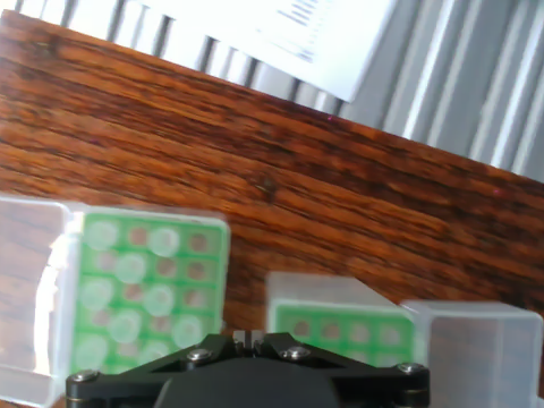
What's the distance to pixel column 475, row 117 from the camera position? Use centimetres. Roughly is fine.

44 centimeters

What's the distance to pixel column 45, row 146 from the camera position? Use centimetres. Roughly is fine.

43 centimeters

What's the distance to pixel column 47, row 112 from the camera position? Use centimetres. Roughly is fine.

43 centimeters

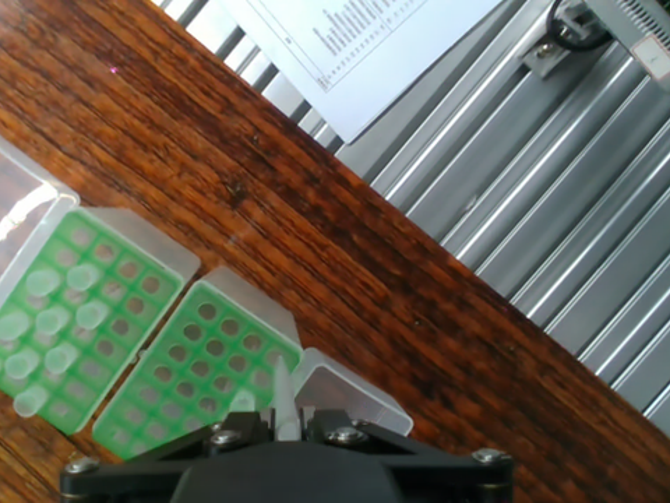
What's the distance to pixel column 518, row 185 from the camera position? Use centimetres. Roughly is fine.

55 centimeters

What's the distance to pixel column 342, row 350 from the camera position? Use centimetres. Roughly is fine.

55 centimeters

What's the distance to pixel column 462, row 176 from the camera position? Use centimetres. Roughly is fine.

54 centimeters

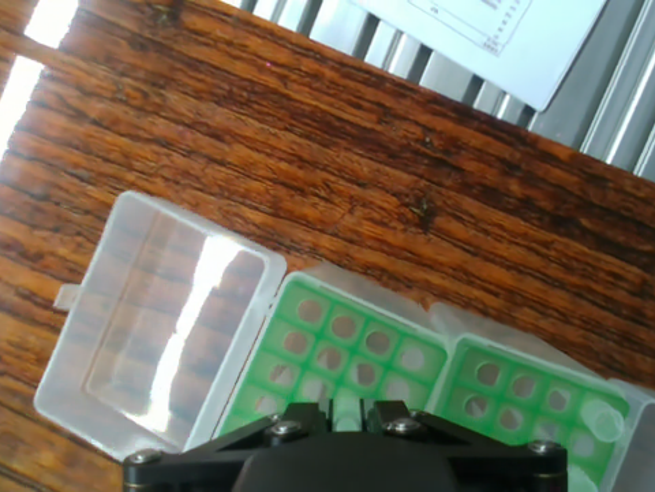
What's the distance to pixel column 418, row 212 from the camera position? Use centimetres. Roughly is fine.

41 centimeters

What's the distance to pixel column 318, row 155 from the camera position? Use centimetres. Roughly is fine.

41 centimeters

What's the distance to pixel column 179, row 391 from the camera position? Use centimetres. Roughly is fine.

43 centimeters

